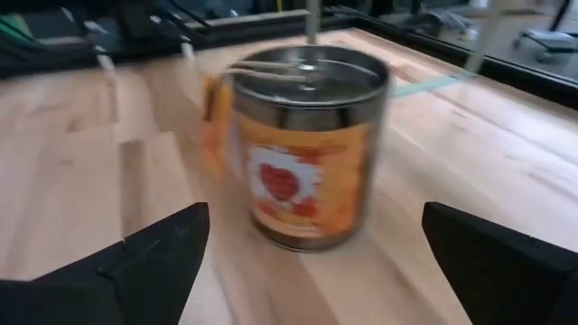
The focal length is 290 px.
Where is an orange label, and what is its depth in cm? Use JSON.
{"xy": [303, 165], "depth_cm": 12.7}
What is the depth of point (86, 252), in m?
0.163
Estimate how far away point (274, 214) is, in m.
0.152
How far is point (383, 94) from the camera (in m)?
0.123
